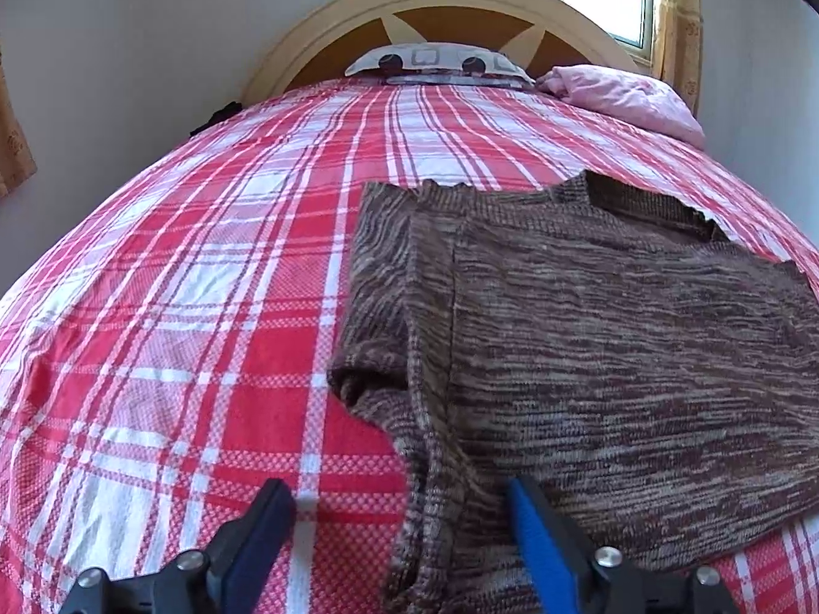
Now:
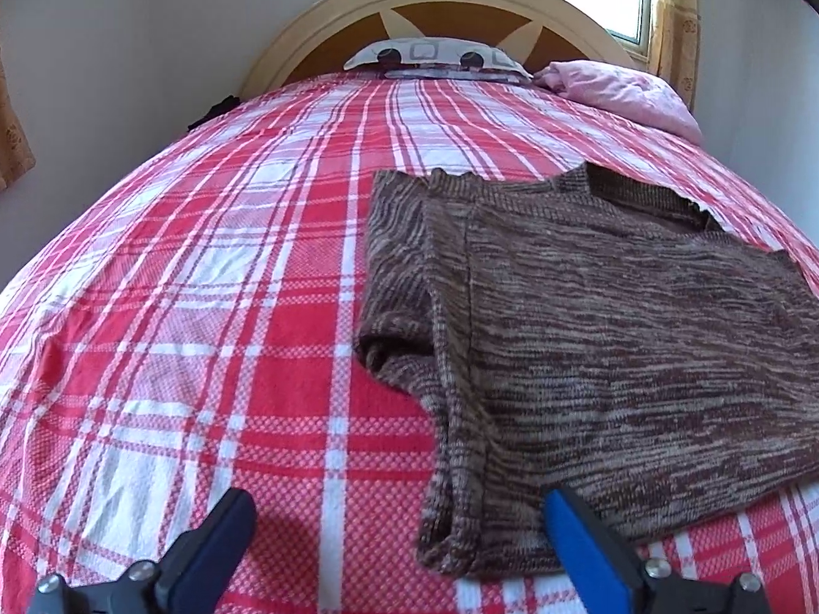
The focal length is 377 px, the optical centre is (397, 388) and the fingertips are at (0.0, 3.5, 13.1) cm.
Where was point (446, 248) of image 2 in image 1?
[430, 269]
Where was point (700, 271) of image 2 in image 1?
[705, 286]
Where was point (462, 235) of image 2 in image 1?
[450, 253]
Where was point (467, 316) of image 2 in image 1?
[448, 346]
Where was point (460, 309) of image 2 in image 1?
[440, 338]
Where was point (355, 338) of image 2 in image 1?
[329, 370]
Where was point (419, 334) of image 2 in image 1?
[395, 368]
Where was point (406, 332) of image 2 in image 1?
[381, 365]
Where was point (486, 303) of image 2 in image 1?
[470, 330]
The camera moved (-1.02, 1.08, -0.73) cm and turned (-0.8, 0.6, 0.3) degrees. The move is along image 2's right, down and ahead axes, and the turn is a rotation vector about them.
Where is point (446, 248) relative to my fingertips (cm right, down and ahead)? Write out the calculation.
Same point in image 1: (430, 269)
Lens distortion: too large to triangulate
Estimated depth: about 17.4 cm
Right of the camera: about 2.4 cm
Down from the camera: about -6.8 cm
Offset = (right, down, depth) - fingertips = (2.4, -6.8, 17.4) - (0.0, 3.5, 13.1) = (2.4, -10.3, 4.3) cm
Between the fingers? no
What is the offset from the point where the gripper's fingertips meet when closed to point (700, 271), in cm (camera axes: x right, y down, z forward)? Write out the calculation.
Same point in image 1: (705, 286)
Lens distortion: too large to triangulate
Estimated depth: about 18.9 cm
Right of the camera: about 21.2 cm
Down from the camera: about -8.2 cm
Offset = (right, down, depth) - fingertips = (21.2, -8.2, 18.9) - (0.0, 3.5, 13.1) = (21.2, -11.7, 5.8) cm
Between the fingers? no
